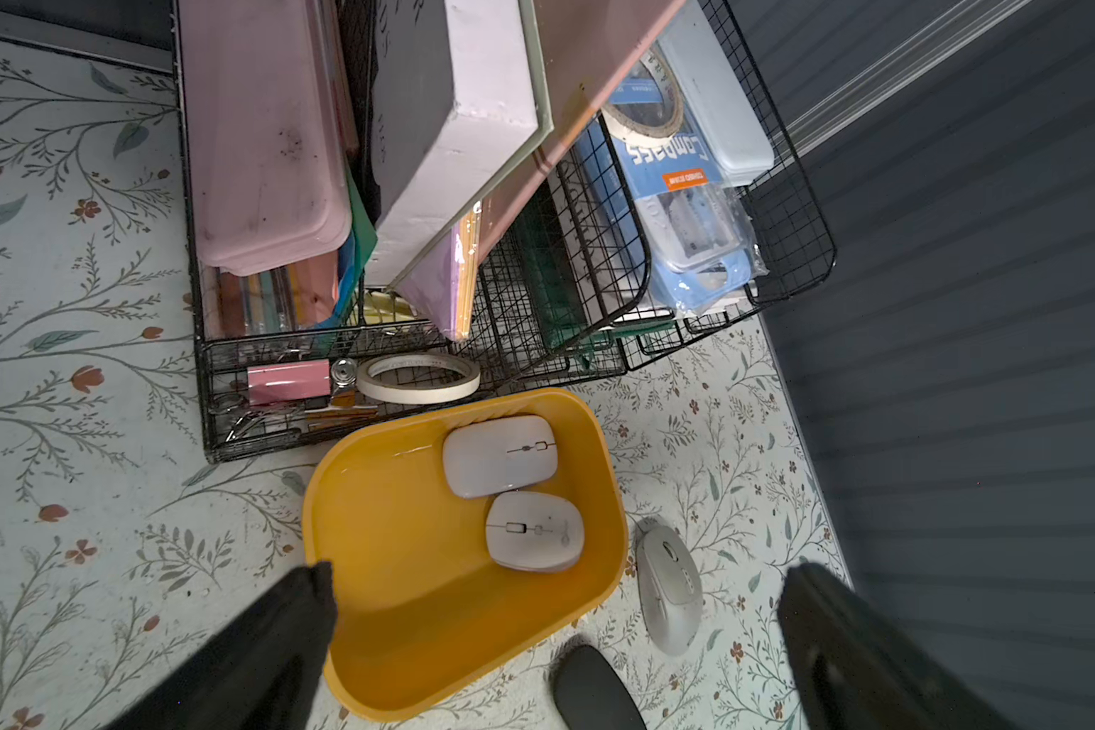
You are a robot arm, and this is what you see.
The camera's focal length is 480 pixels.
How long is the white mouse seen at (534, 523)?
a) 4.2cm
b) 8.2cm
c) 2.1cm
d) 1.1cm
b
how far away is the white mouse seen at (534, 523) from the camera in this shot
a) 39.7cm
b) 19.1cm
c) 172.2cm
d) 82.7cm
a
